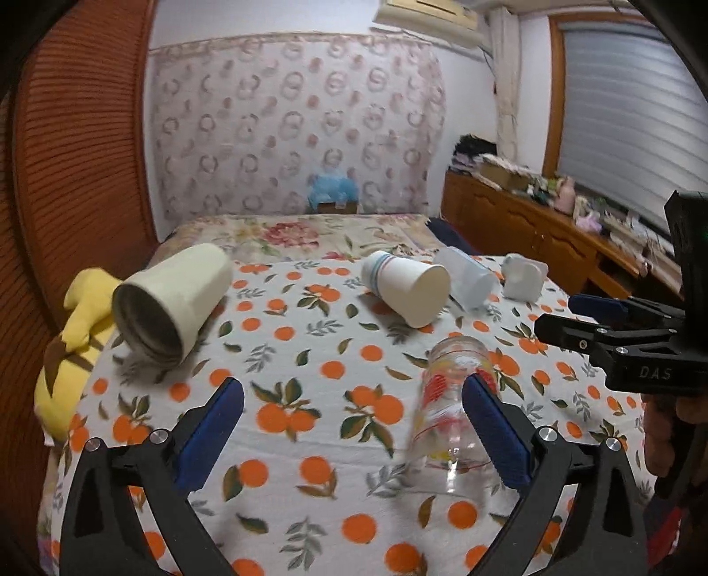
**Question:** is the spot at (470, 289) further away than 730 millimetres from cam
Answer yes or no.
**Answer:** no

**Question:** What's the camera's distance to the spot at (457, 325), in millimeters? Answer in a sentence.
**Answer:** From the lens, the spot at (457, 325) is about 292 millimetres away.

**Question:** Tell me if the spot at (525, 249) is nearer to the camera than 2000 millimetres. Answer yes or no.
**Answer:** yes

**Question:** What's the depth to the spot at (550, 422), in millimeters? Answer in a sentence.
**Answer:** The camera sees the spot at (550, 422) at a depth of 180 millimetres.

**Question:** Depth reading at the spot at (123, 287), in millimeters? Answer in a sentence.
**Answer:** The camera's distance to the spot at (123, 287) comes out to 171 millimetres.

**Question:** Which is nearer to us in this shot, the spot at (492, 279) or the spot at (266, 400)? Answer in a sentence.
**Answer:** Of the spot at (492, 279) and the spot at (266, 400), the shallower in depth is the spot at (266, 400).

